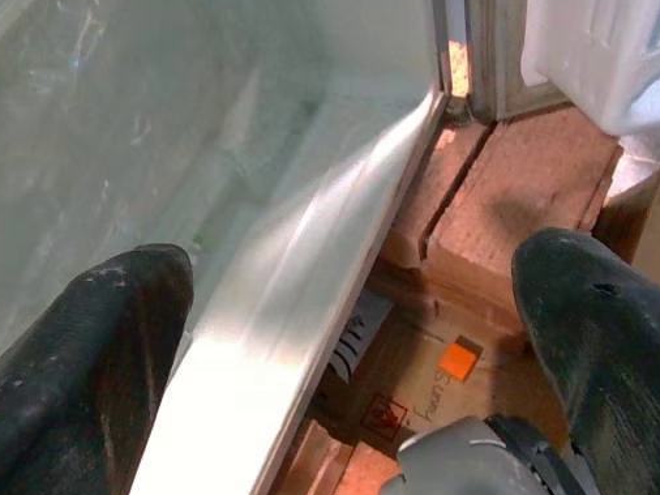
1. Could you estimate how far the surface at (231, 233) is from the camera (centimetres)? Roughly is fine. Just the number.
37
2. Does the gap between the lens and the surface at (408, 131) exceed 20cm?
Yes
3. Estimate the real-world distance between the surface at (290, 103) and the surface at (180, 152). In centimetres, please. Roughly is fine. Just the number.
11
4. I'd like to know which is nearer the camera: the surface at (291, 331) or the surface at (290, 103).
surface at (291, 331)
